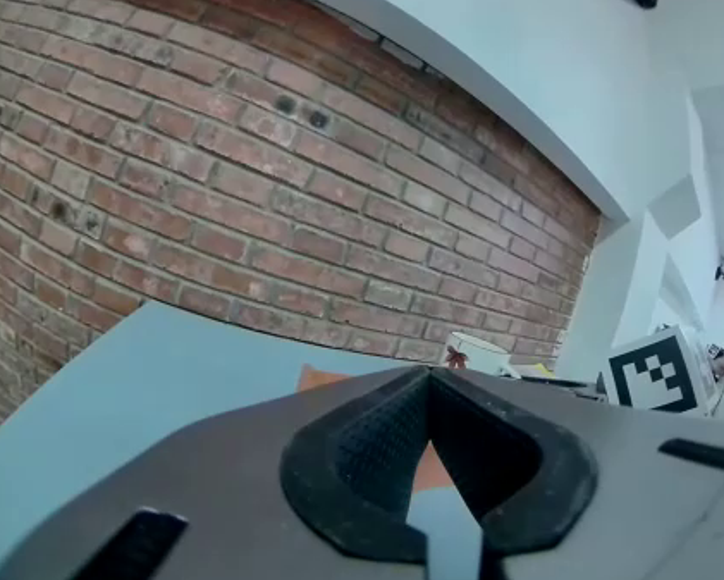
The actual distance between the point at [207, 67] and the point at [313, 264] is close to 0.444 metres.
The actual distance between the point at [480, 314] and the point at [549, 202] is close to 0.425 metres.
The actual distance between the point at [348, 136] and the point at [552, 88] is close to 0.520 metres.
